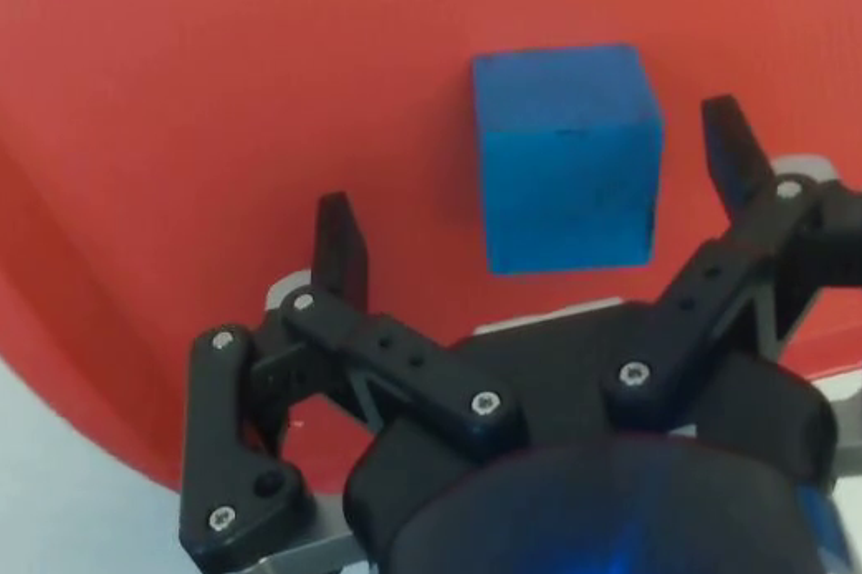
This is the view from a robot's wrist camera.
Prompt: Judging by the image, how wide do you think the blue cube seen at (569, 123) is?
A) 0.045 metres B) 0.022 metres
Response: A

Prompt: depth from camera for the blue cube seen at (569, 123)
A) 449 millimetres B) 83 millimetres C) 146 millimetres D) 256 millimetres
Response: D

